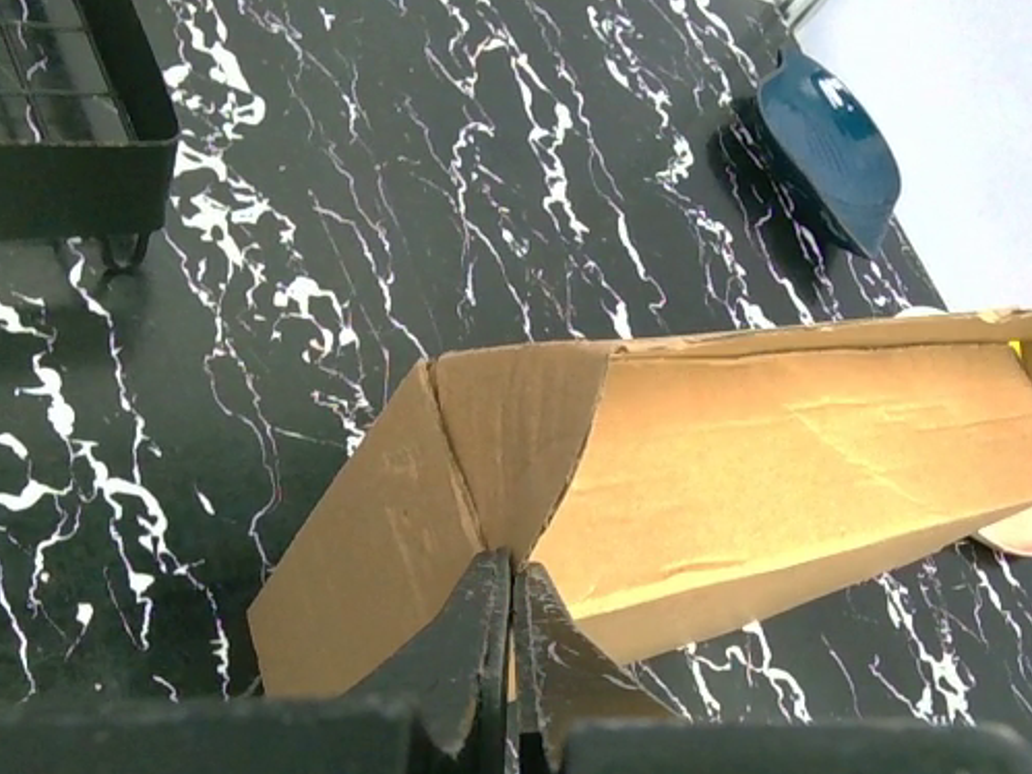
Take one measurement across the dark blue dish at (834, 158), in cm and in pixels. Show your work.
Actual span ≈ 15.5 cm
Edges: (769, 74), (886, 227)
Apparent span = √((886 − 769)² + (227 − 74)²) = 193 px
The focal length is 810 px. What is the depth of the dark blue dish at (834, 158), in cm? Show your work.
Distance = focal length × actual span ÷ apparent span = 810 × 15.5 ÷ 193 = 65.1 cm
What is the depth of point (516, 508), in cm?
15.3
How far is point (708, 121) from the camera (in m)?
0.627
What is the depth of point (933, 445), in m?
0.253
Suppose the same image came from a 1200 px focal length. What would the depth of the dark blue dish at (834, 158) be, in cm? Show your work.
Distance = focal length × actual span ÷ apparent span = 1200 × 15.5 ÷ 193 = 96.4 cm
